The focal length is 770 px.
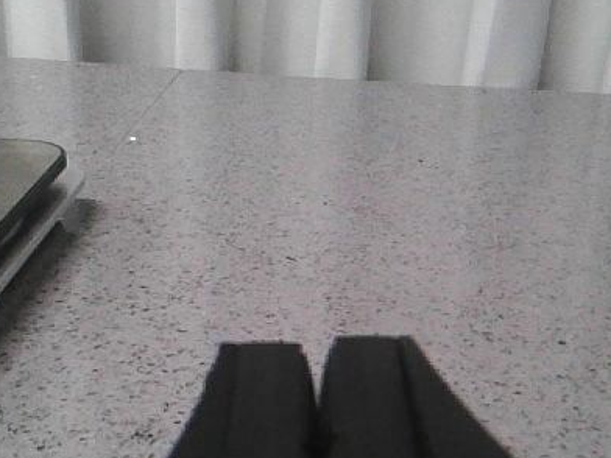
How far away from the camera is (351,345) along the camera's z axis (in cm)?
10.4

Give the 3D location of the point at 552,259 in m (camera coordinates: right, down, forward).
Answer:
(0.124, 0.015, 0.390)

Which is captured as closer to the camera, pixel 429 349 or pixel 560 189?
pixel 429 349

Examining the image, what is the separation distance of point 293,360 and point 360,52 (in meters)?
0.638

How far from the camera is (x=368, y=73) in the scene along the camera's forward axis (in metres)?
0.726

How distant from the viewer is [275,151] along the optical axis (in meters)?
0.514

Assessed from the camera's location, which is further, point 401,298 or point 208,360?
point 401,298

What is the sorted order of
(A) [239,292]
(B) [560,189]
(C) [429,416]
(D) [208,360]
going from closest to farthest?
1. (C) [429,416]
2. (D) [208,360]
3. (A) [239,292]
4. (B) [560,189]

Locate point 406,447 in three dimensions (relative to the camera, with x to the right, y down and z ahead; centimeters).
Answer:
(1.1, 2.3, 8.4)

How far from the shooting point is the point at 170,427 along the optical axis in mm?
260

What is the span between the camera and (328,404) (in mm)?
91

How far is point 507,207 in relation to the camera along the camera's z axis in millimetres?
448

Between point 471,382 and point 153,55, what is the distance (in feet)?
1.733

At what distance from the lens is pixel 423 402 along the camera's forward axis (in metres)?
0.088

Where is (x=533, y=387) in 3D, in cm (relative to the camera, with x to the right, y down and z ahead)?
(8.5, 5.9, 29.3)

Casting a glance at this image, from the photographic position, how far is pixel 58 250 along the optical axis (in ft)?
1.210

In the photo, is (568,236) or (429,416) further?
(568,236)

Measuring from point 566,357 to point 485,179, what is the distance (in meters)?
0.197

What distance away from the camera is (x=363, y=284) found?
1.167 ft

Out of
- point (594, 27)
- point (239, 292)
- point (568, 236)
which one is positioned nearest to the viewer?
point (239, 292)

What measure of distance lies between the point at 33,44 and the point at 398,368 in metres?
0.694

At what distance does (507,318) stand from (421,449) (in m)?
0.265

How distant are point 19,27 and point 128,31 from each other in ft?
0.325
